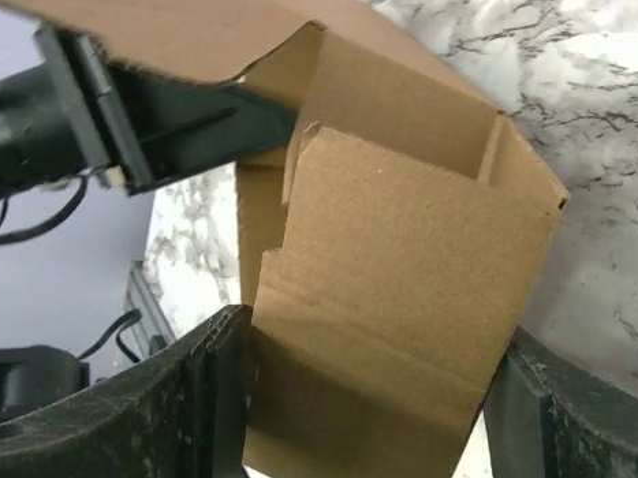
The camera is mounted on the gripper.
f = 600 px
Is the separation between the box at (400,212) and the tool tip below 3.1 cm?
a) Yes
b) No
b)
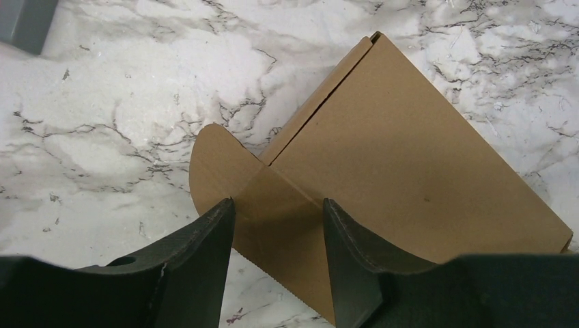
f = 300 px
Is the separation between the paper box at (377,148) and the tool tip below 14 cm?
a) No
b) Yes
b)
